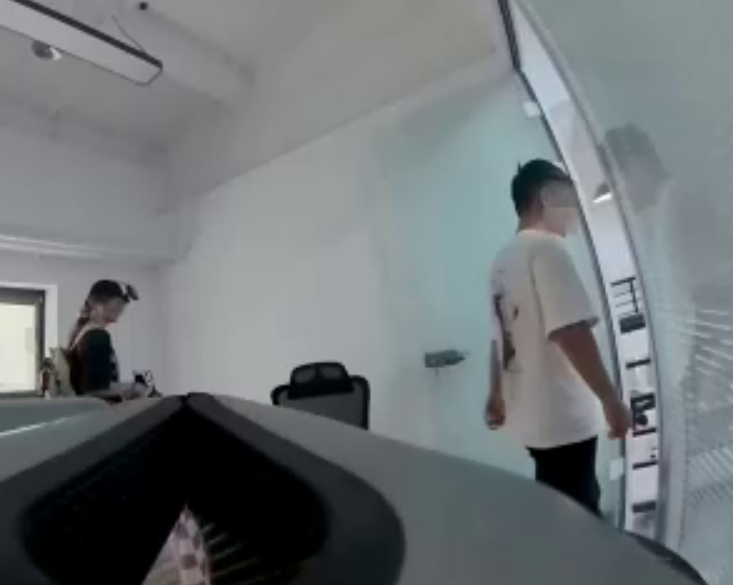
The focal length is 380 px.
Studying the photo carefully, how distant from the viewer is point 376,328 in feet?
7.92

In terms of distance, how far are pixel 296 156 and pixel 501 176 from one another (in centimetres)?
137.0

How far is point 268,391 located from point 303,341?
47.6 cm

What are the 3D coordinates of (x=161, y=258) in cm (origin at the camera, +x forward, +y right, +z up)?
(289.5, -171.0, 24.7)

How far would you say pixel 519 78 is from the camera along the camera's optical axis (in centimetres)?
205.3

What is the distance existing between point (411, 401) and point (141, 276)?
100.13 inches

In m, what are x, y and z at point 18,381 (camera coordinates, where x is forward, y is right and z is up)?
(2.133, -2.571, -0.870)

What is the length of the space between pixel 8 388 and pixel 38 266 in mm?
1045

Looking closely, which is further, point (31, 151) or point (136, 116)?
point (136, 116)

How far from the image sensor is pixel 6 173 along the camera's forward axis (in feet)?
5.90

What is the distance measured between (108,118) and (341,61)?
2.06 meters

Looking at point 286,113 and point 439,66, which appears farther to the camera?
point 286,113

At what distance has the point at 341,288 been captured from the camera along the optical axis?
250.4 cm

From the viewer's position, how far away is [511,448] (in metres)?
2.12

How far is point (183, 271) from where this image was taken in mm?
3061

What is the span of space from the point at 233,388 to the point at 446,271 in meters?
1.75

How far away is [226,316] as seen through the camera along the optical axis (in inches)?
112.77

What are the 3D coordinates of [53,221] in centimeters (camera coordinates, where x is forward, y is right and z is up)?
(217.7, -234.3, 47.6)

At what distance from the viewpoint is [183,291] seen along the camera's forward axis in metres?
3.06

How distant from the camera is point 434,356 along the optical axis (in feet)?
7.25
